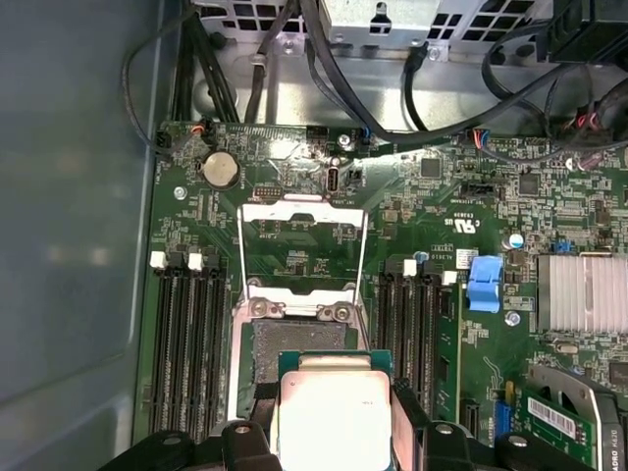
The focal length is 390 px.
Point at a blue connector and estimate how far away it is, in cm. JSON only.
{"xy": [486, 285], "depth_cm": 21.8}
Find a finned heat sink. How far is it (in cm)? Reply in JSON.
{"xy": [584, 292], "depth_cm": 20.9}
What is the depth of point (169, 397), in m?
0.21
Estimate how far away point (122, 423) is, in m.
0.21
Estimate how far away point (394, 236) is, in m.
0.23
